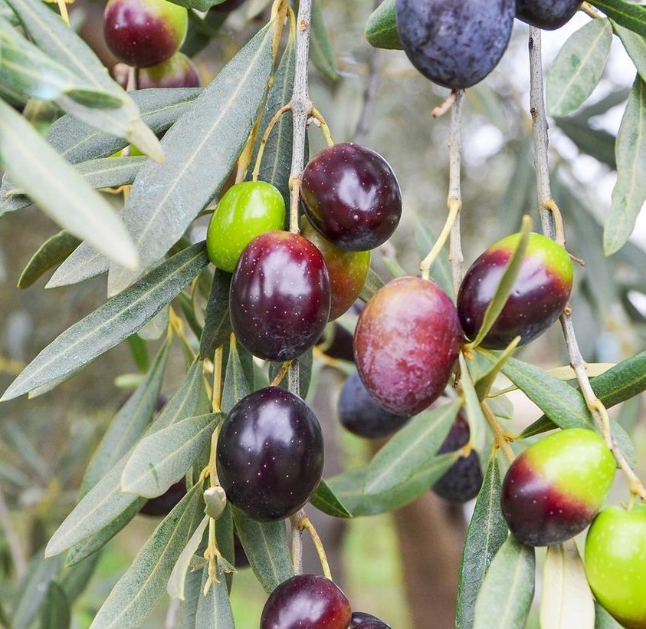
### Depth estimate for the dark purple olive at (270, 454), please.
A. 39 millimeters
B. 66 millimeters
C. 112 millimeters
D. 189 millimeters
D.

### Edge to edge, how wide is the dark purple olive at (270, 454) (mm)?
17 millimeters

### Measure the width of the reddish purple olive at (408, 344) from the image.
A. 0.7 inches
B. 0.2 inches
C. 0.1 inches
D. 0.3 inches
A.

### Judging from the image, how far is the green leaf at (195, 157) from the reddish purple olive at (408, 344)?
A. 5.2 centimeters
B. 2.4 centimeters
A.

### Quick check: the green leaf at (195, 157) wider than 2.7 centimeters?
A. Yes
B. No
B.

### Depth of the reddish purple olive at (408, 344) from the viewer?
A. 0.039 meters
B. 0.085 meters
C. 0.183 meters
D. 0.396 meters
C.

